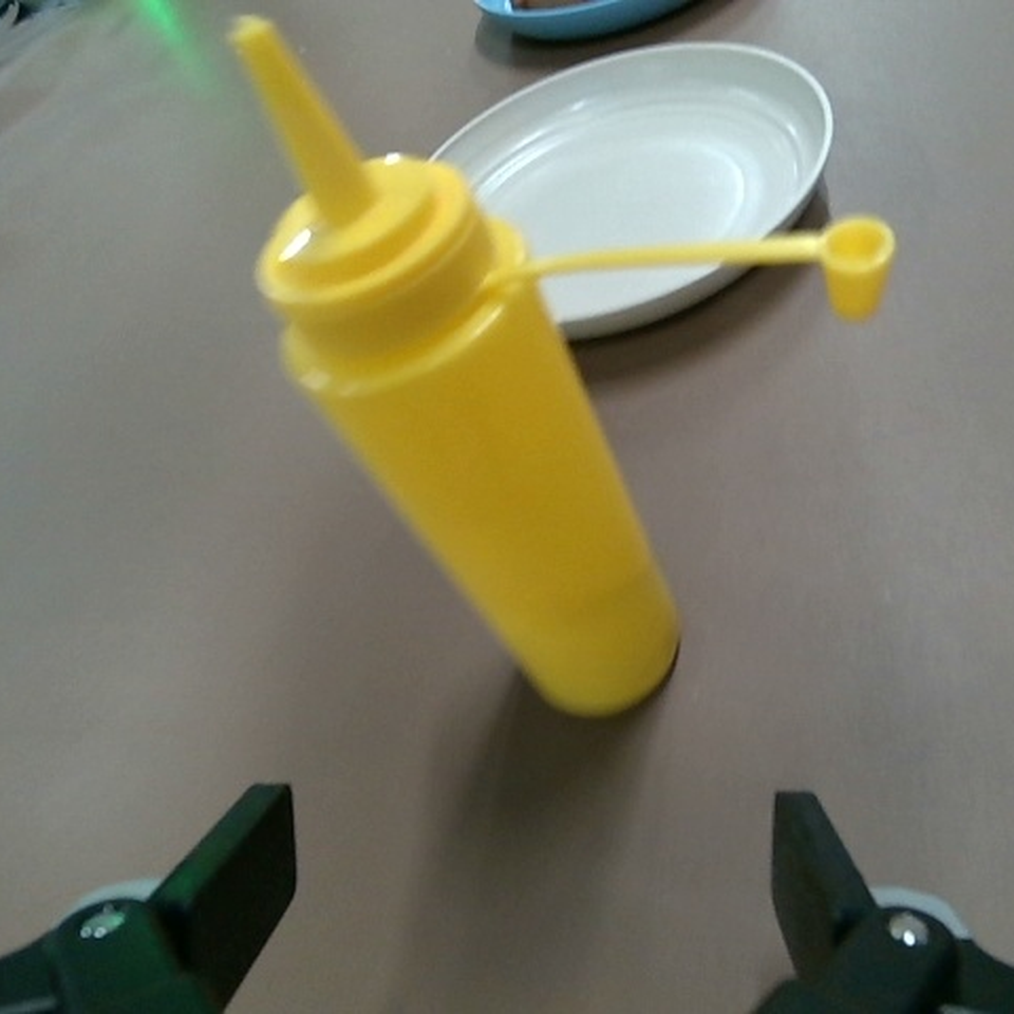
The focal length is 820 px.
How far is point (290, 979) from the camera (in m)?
0.206
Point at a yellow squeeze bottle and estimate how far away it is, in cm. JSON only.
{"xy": [442, 374], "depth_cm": 12.6}
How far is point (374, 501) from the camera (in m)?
0.302
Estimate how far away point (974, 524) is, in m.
0.228
